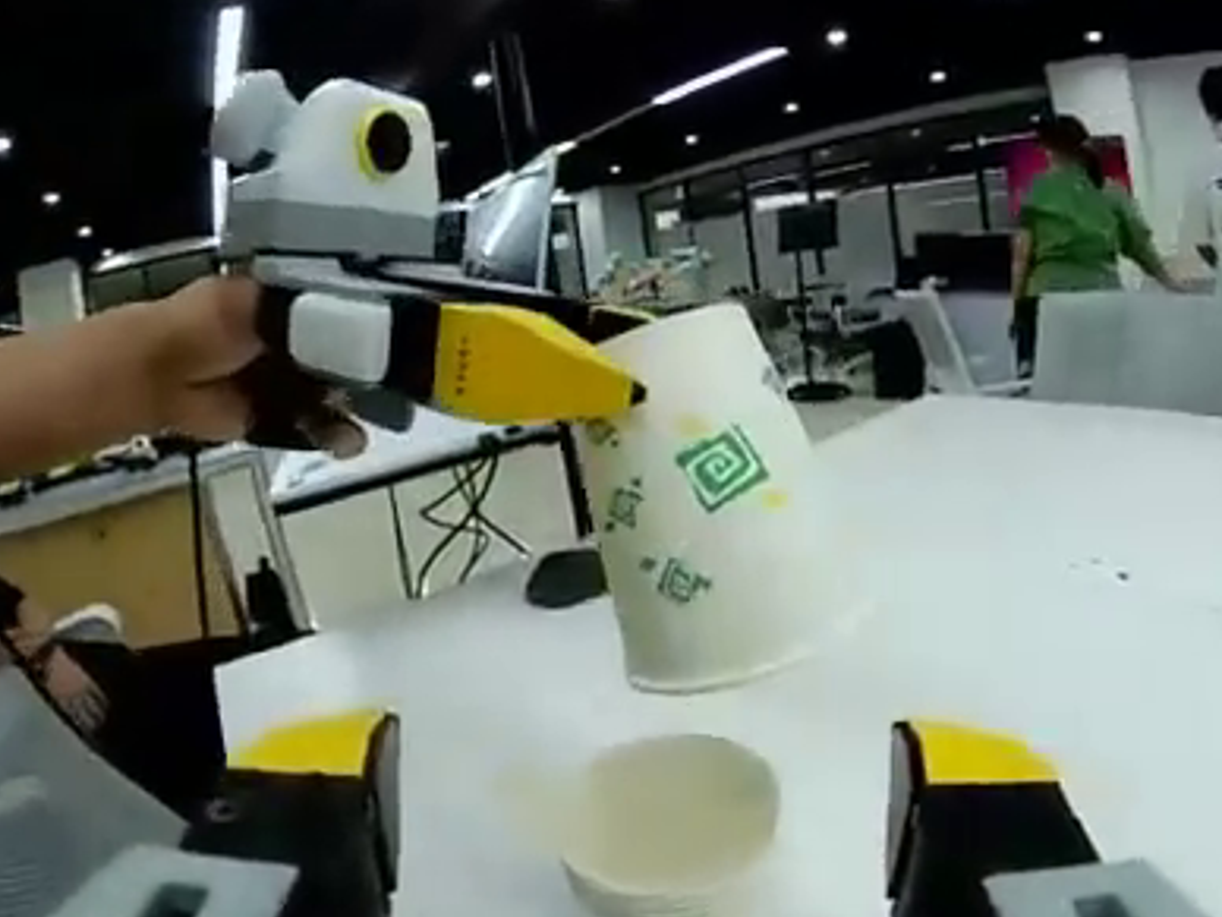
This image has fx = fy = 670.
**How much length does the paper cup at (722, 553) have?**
About 8.7 centimeters.

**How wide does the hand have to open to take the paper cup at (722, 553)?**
About 5.5 centimeters across.

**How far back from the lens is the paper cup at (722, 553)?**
It's roughly 14.9 centimeters from the lens.

